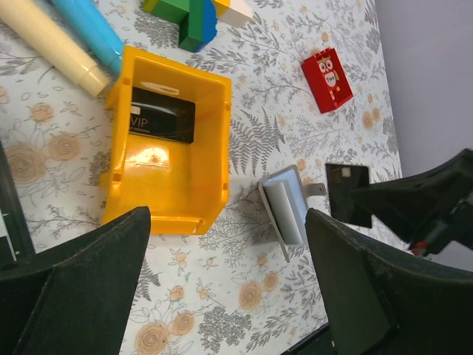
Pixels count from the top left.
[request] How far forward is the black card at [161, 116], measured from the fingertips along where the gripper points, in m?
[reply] 0.202
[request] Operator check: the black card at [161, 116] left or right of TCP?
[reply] left
